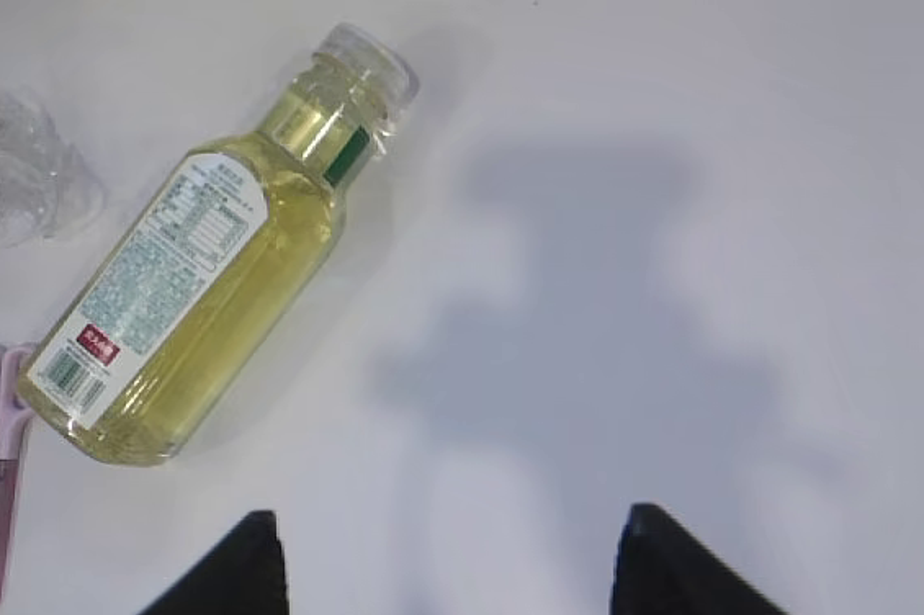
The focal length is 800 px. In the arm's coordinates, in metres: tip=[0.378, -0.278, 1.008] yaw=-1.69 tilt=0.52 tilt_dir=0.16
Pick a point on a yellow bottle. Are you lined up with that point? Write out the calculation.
Yellow bottle: at (161, 331)
Spot straight below the gripper: (520, 457)
Offset right in the image ≈ -0.136 m
Offset up in the image ≈ 0.053 m
Image right, in the arm's axes = (cos(yaw), sin(yaw)) = (cos(-1.69), sin(-1.69)) = (-0.119, -0.993)
Image up, in the arm's axes = (-sin(yaw), cos(yaw)) = (0.993, -0.119)
Move = offset right × image right + offset up × image up = -0.136 × (-0.119, -0.993) + 0.053 × (0.993, -0.119) = (0.069, 0.129) m
New position = tip + move = (0.378, -0.278) + (0.069, 0.129) = (0.447, -0.149) m
Length of the move = √(0.069² + 0.129²) = 0.146 m
Lined up (within 0.02 m)? 0.146 ≥ 0.02, so no
